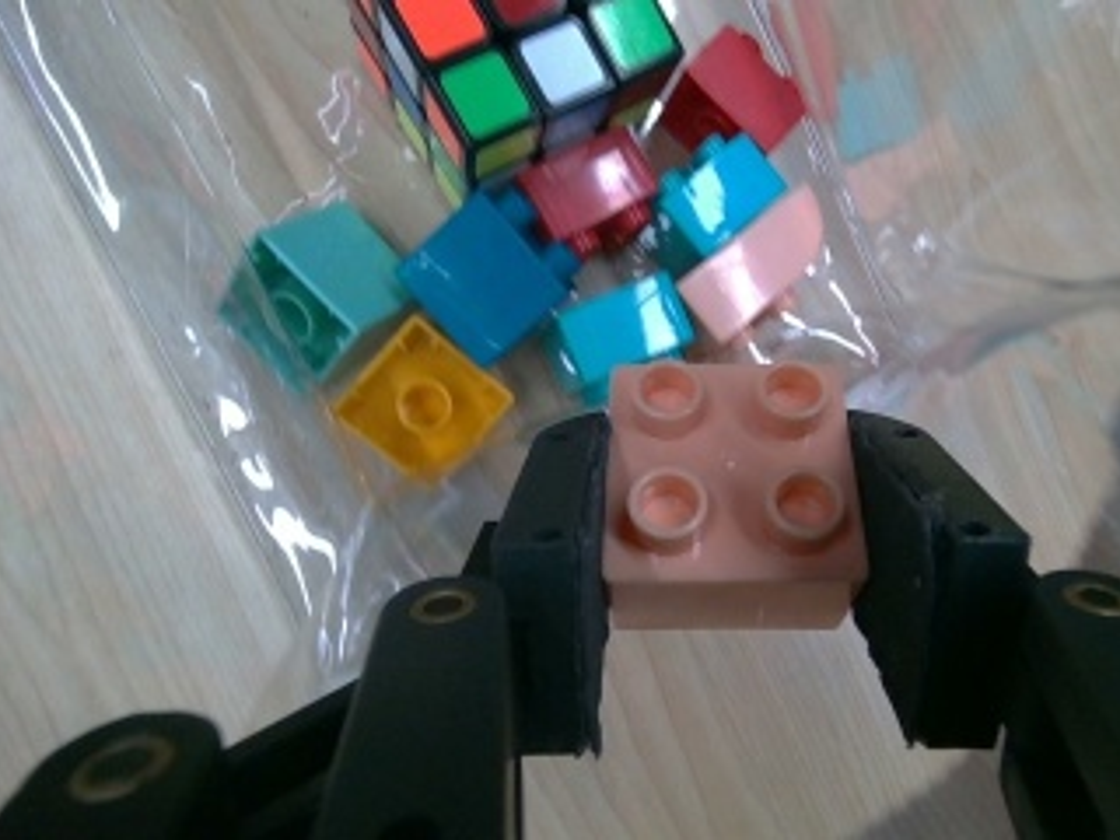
Q1. To drag the red brick at pixel column 593, row 187 away from the yellow brick at pixel column 421, row 407, should I pull it rightward in the picture?
A1. yes

Q2. If the pink four-stud brick at pixel column 729, row 502 is dragged toward the yellow brick at pixel column 421, row 407, which side of the pink four-stud brick at pixel column 729, row 502 leads, left or right?
A2. left

Q3. Which has less clearance from the photo's top edge, the pink four-stud brick at pixel column 729, row 502 or the red brick at pixel column 593, row 187?
A3. the red brick

Q4. Panning a tight window horizontally from the teal brick at pixel column 309, row 278 toward the pale pink curved brick at pixel column 750, row 267: is that a pan to the left or right?
A4. right

Q5. Would tapping the pale pink curved brick at pixel column 750, row 267 from the right move it closer to the middle of the image?
A5. yes

Q6. When rendering a z-buffer whose values increase with distance from the camera, which has the larger value, the teal brick at pixel column 309, row 278 or the pink four-stud brick at pixel column 729, row 502?
A6. the teal brick

